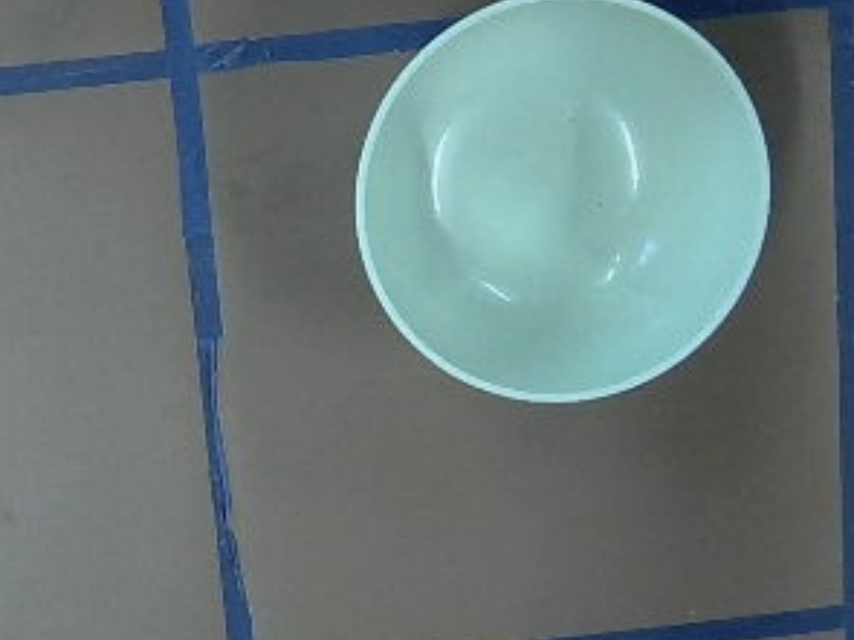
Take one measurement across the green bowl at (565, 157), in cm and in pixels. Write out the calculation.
Actual size ~ 13.4 cm
Edge pixels: (357, 195), (768, 195)
Apparent size = 768 - 357 = 411 px
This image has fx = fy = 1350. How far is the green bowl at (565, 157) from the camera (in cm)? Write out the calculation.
Depth = focal length * actual size / apparent size = 1350 * 13.4 / 411 = 44.0 cm
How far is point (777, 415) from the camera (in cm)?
51.1
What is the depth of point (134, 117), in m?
0.484
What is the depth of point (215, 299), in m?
0.496
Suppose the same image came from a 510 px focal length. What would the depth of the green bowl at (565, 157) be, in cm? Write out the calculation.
Depth = focal length * actual size / apparent size = 510 * 13.4 / 411 = 16.6 cm
